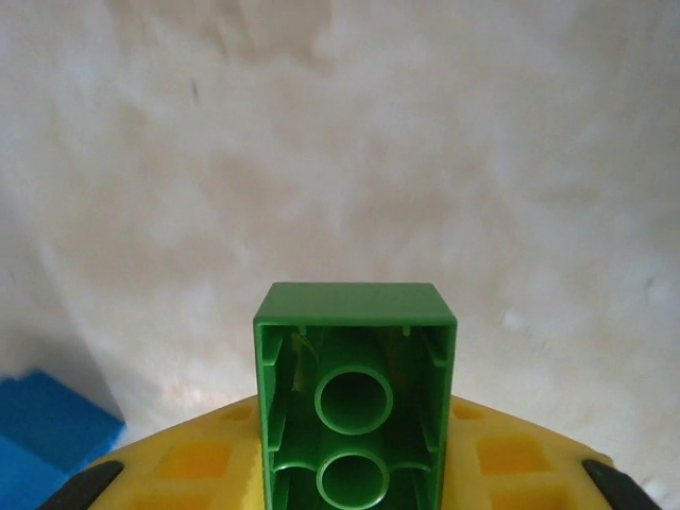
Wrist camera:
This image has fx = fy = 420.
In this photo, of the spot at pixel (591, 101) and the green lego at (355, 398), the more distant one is the spot at pixel (591, 101).
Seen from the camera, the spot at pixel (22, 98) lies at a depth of 14 centimeters.
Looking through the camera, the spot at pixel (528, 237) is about 14 centimeters away.
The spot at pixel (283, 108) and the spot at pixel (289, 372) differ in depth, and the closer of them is the spot at pixel (289, 372).
